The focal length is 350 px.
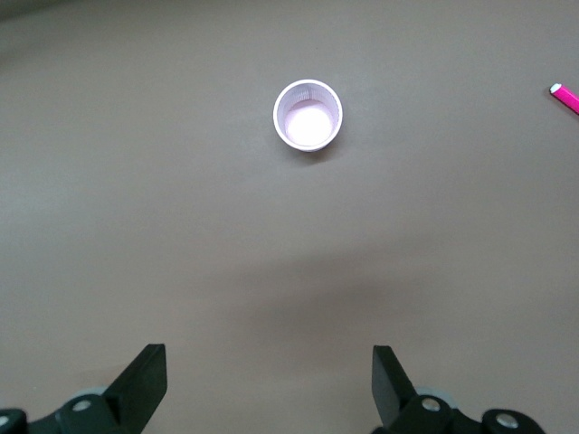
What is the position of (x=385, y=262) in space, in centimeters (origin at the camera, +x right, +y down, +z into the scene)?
(15.1, 6.7, 56.6)

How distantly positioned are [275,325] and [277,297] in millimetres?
48

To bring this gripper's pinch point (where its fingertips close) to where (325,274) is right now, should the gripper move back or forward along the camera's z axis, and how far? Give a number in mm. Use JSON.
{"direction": "forward", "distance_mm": 411}

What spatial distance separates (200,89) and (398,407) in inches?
21.18

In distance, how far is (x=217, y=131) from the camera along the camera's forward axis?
0.554 meters

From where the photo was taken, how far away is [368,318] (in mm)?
581

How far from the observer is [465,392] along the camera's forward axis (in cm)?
58.6

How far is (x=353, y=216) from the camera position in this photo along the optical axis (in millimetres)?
559

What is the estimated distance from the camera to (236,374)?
611 millimetres

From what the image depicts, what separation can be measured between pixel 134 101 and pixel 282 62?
24.4 centimetres

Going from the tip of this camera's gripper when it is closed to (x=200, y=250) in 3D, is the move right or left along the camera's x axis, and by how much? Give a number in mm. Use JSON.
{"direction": "left", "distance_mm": 143}

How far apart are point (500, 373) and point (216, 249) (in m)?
0.515

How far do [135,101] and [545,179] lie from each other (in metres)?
0.650

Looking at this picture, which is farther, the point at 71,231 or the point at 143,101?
the point at 71,231

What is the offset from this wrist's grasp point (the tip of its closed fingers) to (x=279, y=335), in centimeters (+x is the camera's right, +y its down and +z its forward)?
(-1.2, 13.3, 43.1)

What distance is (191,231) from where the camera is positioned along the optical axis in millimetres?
580

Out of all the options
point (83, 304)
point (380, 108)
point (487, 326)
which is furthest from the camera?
point (83, 304)

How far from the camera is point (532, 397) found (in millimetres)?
579

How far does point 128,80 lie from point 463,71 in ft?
1.694

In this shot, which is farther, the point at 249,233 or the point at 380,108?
the point at 249,233

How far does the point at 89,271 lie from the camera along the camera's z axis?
0.602 m

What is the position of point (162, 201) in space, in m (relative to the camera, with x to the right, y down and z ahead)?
(-0.214, -0.033, 0.575)

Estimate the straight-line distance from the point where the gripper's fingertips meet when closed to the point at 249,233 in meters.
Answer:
0.416

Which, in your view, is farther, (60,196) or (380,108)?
(60,196)

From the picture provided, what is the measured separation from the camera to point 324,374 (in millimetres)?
600

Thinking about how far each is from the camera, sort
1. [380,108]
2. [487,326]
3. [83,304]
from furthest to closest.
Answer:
[83,304], [487,326], [380,108]

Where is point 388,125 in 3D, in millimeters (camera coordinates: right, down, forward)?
(147, -147, 535)
